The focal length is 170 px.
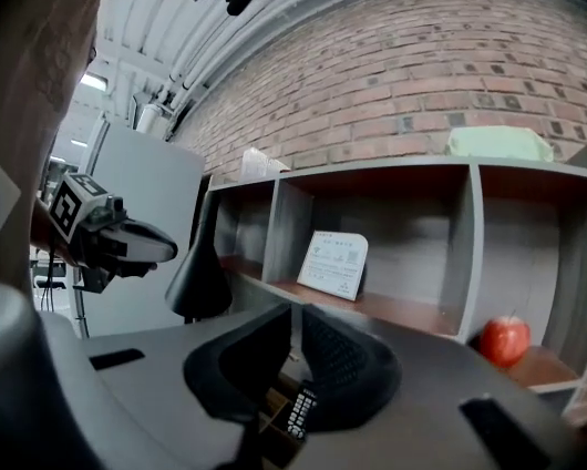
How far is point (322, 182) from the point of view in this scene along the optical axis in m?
0.294

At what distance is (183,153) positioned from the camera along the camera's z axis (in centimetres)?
66.2

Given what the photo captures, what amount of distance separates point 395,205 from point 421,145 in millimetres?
148

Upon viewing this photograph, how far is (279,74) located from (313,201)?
711mm

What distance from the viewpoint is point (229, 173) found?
2.372 ft

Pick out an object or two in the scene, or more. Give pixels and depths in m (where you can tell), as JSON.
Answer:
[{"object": "black desk lamp", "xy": [199, 265], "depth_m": 0.314}, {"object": "red apple", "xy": [506, 340]}, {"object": "remote", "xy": [301, 412]}]

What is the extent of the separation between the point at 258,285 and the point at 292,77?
2.626ft

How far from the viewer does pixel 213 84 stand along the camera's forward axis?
135.2 cm

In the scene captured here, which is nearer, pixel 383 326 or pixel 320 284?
pixel 383 326

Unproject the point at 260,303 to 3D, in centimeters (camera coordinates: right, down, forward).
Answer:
(-10.1, 21.3, 49.7)

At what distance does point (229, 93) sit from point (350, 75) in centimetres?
100.6

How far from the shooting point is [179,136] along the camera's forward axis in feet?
5.943

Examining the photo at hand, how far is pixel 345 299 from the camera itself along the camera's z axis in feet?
0.860

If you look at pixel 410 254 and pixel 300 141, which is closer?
pixel 410 254

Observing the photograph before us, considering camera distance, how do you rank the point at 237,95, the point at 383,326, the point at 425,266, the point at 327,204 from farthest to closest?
the point at 237,95
the point at 327,204
the point at 425,266
the point at 383,326

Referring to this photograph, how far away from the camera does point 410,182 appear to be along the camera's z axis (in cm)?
22.0

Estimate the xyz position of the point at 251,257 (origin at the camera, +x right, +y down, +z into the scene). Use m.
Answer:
(-0.135, 0.075, 0.535)

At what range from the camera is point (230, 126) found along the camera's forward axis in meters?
0.800
